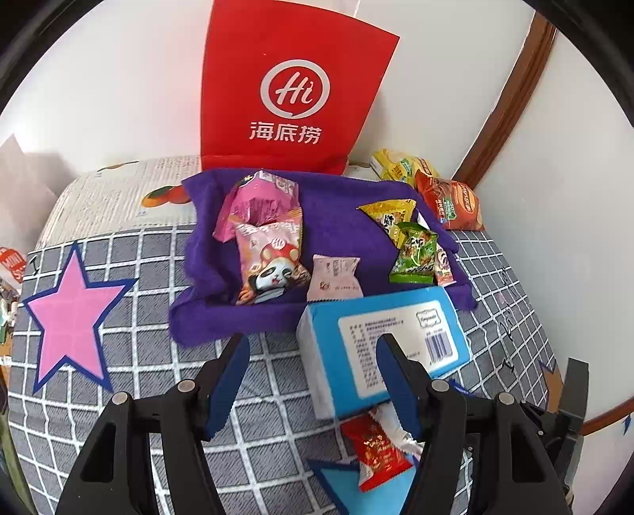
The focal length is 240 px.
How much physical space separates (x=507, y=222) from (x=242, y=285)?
69.9cm

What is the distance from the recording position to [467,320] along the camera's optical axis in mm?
298

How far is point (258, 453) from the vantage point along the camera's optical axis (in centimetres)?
15.7

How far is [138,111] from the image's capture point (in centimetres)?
24.8

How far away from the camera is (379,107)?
38.8 cm

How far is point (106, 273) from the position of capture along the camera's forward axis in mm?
199

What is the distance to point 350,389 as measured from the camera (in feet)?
0.513

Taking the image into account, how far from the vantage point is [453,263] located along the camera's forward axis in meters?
0.311

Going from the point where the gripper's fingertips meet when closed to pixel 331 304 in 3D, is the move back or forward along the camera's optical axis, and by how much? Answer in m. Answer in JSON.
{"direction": "forward", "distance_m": 0.059}

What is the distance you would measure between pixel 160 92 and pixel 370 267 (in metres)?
0.417

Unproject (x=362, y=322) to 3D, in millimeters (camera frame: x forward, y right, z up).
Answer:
(186, 39, -37)

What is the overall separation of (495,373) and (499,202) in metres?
0.520

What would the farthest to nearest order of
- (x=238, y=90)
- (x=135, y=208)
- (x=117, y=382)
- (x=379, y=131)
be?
(x=379, y=131)
(x=135, y=208)
(x=238, y=90)
(x=117, y=382)

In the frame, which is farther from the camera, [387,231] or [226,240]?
[387,231]

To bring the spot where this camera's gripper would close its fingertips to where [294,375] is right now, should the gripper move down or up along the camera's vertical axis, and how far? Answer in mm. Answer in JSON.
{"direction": "down", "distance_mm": 55}

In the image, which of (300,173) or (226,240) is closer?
(226,240)

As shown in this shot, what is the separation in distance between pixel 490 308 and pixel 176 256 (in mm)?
456

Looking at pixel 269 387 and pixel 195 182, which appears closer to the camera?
pixel 269 387

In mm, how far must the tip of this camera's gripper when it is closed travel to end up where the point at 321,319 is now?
50

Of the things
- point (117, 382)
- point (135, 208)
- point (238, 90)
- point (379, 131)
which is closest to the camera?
point (117, 382)

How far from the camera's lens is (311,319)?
0.592 ft

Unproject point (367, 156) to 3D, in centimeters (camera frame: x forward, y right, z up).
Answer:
(48.5, 12.1, 26.4)

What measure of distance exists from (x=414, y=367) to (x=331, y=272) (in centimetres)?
16.3

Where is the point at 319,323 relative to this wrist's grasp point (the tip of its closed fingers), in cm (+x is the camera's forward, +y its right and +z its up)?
(4.8, 0.5, -0.1)

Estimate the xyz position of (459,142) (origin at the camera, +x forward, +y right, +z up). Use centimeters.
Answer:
(50.5, 40.3, 36.6)

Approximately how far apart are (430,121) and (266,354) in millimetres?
580

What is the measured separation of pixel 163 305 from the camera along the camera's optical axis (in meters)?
0.205
